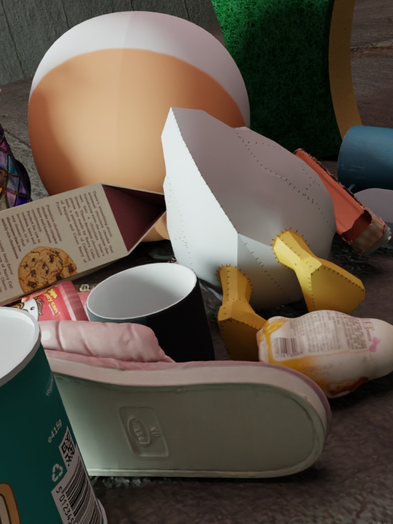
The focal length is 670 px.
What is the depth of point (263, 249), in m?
0.53
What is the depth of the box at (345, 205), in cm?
67.3
